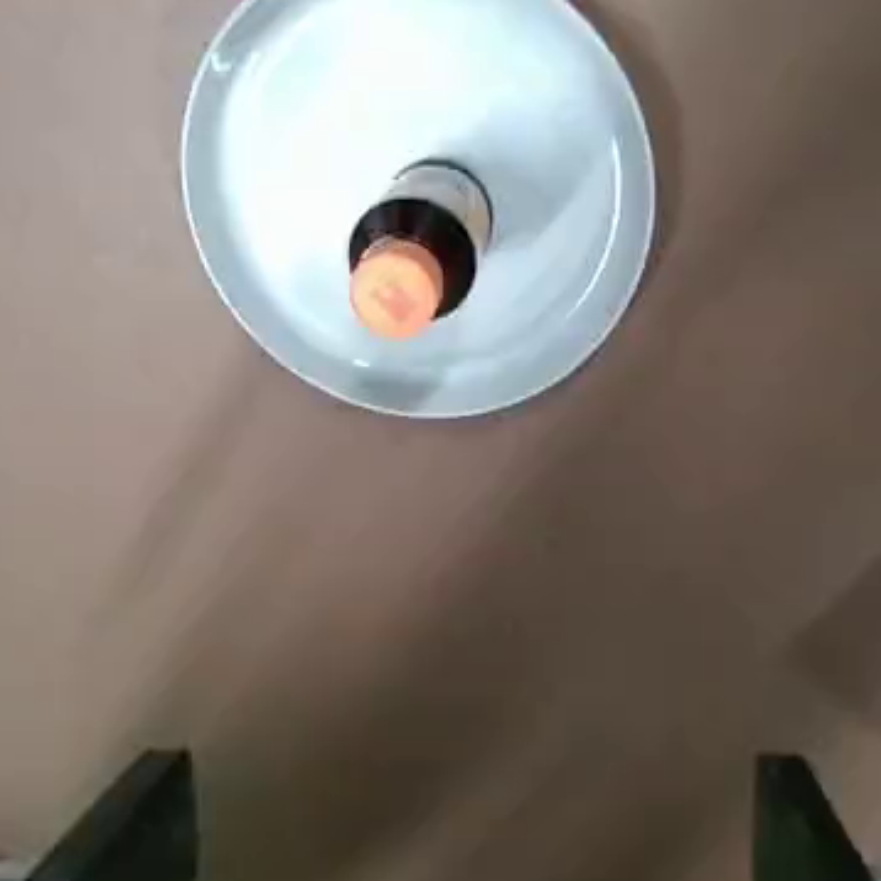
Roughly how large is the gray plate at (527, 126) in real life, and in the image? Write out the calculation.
Actual size ~ 18.5 cm
Edge pixels: (243, 3), (592, 352)
Apparent size = sqrt((592 - 243)**2 + (352 - 3)**2) = 494 px
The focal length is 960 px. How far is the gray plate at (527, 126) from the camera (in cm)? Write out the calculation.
Distance from the camera = focal length * actual size / apparent size = 960 * 18.5 / 494 = 36.0 cm
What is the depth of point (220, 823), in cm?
58.9
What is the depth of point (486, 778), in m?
0.552
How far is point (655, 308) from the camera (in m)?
0.404
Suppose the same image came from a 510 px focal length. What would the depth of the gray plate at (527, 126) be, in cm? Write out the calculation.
Distance from the camera = focal length * actual size / apparent size = 510 * 18.5 / 494 = 19.1 cm
